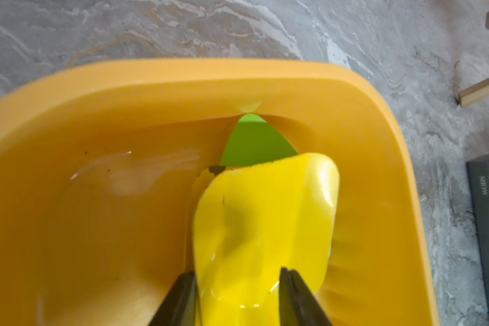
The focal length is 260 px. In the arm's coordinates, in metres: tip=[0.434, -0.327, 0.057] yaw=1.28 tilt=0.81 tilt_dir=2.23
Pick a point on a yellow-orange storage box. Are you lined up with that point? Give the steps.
Yellow-orange storage box: pixel (195, 74)
Going straight down, the gripper lands at: (228, 275)
Gap right in the picture ≈ -0.028 m
Gap up in the picture ≈ 0.062 m
Picture right, in the arm's axes = (cos(yaw), sin(yaw)) = (cos(1.28), sin(1.28)) = (0.287, 0.958)
Picture up, in the arm's axes = (-sin(yaw), cos(yaw)) = (-0.958, 0.287)
Move = gap right × picture right + gap up × picture up = -0.028 × (0.287, 0.958) + 0.062 × (-0.958, 0.287) = (-0.067, -0.009) m
New position = tip + move = (0.434, -0.327) + (-0.067, -0.009) = (0.367, -0.336) m
Distance to move = √((-0.067)² + (-0.009)²) = 0.068 m
Lined up (within 0.02 m)? 0.068 ≥ 0.02, so no
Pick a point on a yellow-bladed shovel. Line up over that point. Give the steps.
Yellow-bladed shovel: pixel (259, 217)
Going straight down, the gripper lands at: (228, 275)
Gap right in the picture ≈ 0.010 m
Gap up in the picture ≈ 0.021 m
Picture right, in the arm's axes = (cos(yaw), sin(yaw)) = (cos(1.28), sin(1.28)) = (0.287, 0.958)
Picture up, in the arm's axes = (-sin(yaw), cos(yaw)) = (-0.958, 0.287)
Move = gap right × picture right + gap up × picture up = 0.010 × (0.287, 0.958) + 0.021 × (-0.958, 0.287) = (-0.017, 0.016) m
New position = tip + move = (0.434, -0.327) + (-0.017, 0.016) = (0.417, -0.311) m
Distance to move = √((-0.017)² + 0.016²) = 0.023 m
Lined up to begin with (within 0.02 m)? 0.023 ≥ 0.02, so no
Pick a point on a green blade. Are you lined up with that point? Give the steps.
Green blade: pixel (255, 142)
Going straight down, the gripper lands at: (228, 275)
Gap right in the picture ≈ 0.021 m
Gap up in the picture ≈ 0.052 m
Picture right, in the arm's axes = (cos(yaw), sin(yaw)) = (cos(1.28), sin(1.28)) = (0.287, 0.958)
Picture up, in the arm's axes = (-sin(yaw), cos(yaw)) = (-0.958, 0.287)
Move = gap right × picture right + gap up × picture up = 0.021 × (0.287, 0.958) + 0.052 × (-0.958, 0.287) = (-0.044, 0.035) m
New position = tip + move = (0.434, -0.327) + (-0.044, 0.035) = (0.390, -0.292) m
Distance to move = √((-0.044)² + 0.035²) = 0.056 m
Lined up (within 0.02 m)? 0.056 ≥ 0.02, so no
